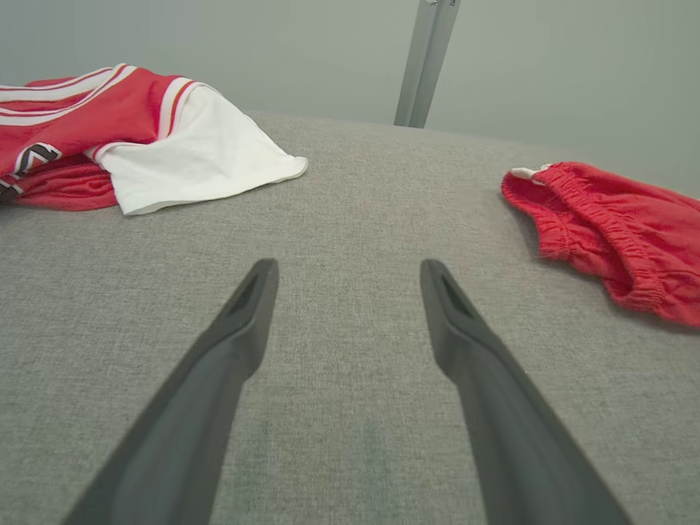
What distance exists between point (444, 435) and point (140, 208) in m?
0.208

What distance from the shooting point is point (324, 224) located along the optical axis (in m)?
0.234

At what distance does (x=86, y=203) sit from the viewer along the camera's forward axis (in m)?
0.211

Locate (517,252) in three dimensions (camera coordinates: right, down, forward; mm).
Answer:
(111, -7, 239)

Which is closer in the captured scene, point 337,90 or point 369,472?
point 369,472

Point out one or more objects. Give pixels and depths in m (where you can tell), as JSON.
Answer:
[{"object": "shorts", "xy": [666, 249], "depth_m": 0.231}, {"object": "jersey", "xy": [17, 138]}]

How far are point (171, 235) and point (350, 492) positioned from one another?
0.538 ft

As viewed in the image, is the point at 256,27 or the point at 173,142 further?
the point at 256,27

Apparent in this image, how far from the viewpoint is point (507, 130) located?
71.7 centimetres

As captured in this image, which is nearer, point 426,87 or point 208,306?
point 208,306

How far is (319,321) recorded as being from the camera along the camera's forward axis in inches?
7.17

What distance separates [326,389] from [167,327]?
81 millimetres

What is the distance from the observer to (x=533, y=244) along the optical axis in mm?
247

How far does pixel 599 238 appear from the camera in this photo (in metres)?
0.236

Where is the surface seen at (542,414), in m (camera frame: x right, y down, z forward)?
(0.035, 0.028, 0.066)

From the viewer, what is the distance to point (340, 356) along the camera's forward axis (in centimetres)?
17.1

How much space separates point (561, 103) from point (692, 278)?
0.612 metres

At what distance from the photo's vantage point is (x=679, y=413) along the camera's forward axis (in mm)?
178
